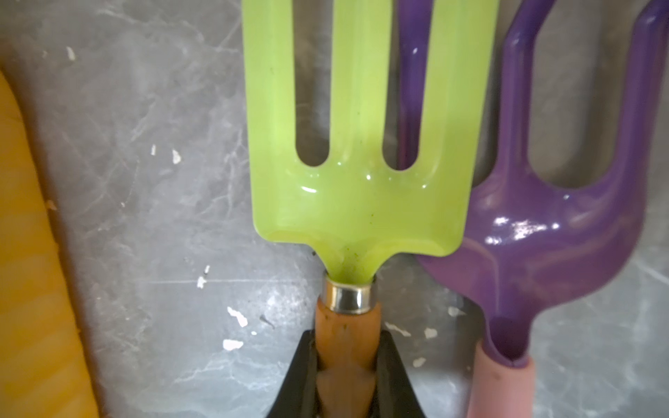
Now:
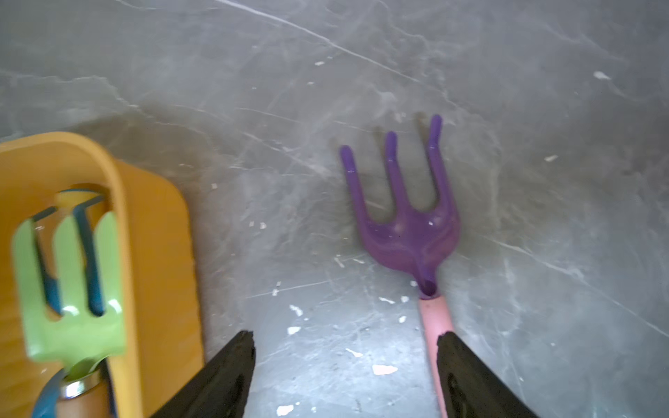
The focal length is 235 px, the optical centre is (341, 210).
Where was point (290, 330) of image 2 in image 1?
[226, 344]
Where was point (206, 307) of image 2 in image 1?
[85, 285]
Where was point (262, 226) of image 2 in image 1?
[175, 158]
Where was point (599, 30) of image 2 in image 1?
out of view
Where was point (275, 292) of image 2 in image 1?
[201, 281]
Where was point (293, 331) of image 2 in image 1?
[231, 347]
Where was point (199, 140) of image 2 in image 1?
out of view
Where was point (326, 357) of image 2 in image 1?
hidden
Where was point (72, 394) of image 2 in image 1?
out of view
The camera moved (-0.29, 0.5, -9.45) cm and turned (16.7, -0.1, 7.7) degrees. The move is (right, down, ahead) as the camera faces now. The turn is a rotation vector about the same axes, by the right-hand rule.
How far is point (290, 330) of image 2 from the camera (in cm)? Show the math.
Same point in image 1: (226, 344)
Lens distortion: small, but non-square pixels can throw off triangulation
Estimated depth ≈ 17.9 cm
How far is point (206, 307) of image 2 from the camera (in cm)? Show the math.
Same point in image 1: (85, 285)
Lens distortion: small
With the camera's turn undone = (85, 285) rotated by (-16.7, 0.1, -7.7) degrees = (59, 413)
Disparity in x = 59 - 206 = -147 px
Pixels from centre = 59 - 341 = -282 px
Depth = (focal length · move right - pixels from centre · move ahead) / disparity = (235 · (-0.29) - (-282) · (-9.45)) / (-147) = (-68.15 - 2664.9) / (-147) = -2733.05 / (-147) = 18.6 cm
